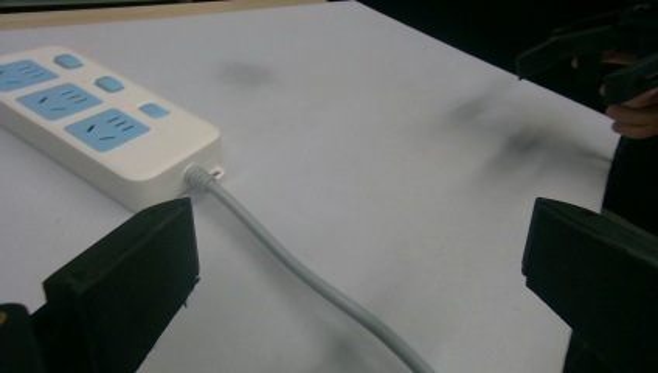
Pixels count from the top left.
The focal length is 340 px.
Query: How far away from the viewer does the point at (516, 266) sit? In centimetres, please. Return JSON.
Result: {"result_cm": 23.7}
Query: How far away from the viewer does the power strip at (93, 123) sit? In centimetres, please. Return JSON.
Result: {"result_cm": 20.4}
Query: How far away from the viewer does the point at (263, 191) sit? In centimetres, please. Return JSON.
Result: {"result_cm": 23.5}
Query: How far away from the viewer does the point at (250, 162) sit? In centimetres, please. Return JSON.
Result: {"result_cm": 25.4}
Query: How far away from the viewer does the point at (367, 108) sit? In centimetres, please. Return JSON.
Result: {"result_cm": 35.5}
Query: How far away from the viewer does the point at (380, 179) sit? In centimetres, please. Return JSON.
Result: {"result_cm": 27.5}
